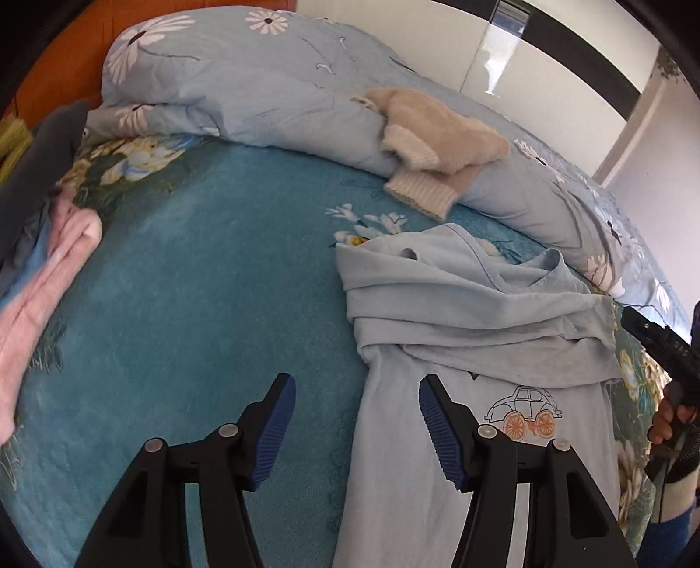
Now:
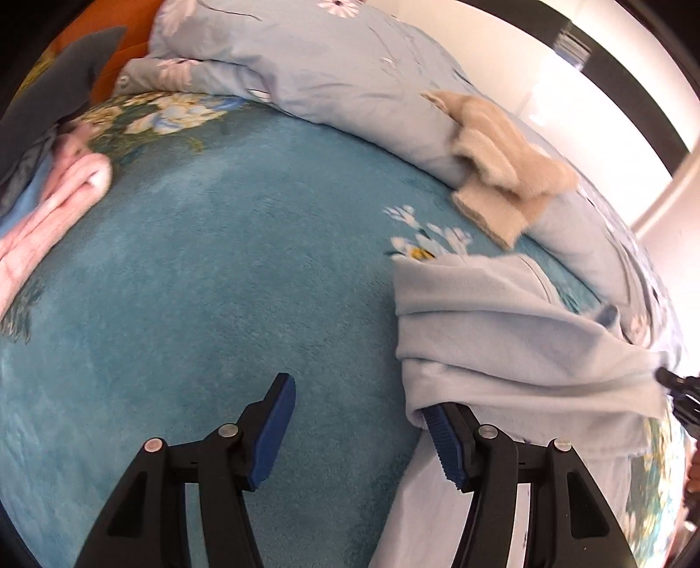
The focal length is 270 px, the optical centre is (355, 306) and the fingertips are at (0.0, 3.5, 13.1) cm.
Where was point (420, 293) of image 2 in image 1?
[356, 272]
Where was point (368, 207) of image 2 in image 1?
[313, 212]
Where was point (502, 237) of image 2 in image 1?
[432, 211]
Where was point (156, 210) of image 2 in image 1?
[148, 247]
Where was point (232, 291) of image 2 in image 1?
[220, 295]
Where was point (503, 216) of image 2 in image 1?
[432, 194]
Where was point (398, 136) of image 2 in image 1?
[332, 145]
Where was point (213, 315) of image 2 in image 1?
[210, 315]
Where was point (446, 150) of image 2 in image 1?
[375, 147]
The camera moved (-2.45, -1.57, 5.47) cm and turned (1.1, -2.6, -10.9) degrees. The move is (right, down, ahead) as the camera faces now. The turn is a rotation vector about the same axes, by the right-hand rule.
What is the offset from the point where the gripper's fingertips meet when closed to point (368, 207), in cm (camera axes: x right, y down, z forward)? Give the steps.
Match in image 1: (313, 212)
Lens distortion: too large to triangulate
Depth by eye: about 21.9 cm
Right of the camera: about 1.1 cm
Down from the camera: about -8.5 cm
From the fingertips = (right, down, depth) - fingertips = (1.1, -8.5, 21.9) - (0.0, 3.5, 13.1) = (1.1, -12.0, 8.8) cm
Between the fingers? no
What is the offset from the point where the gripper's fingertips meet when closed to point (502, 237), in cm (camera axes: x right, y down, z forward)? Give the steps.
Match in image 1: (432, 211)
Lens distortion: too large to triangulate
Depth by eye: about 23.9 cm
Right of the camera: about 14.9 cm
Down from the camera: about -7.1 cm
From the fingertips = (right, down, depth) - fingertips = (14.9, -7.1, 23.9) - (0.0, 3.5, 13.1) = (14.9, -10.6, 10.8) cm
Between the fingers? no
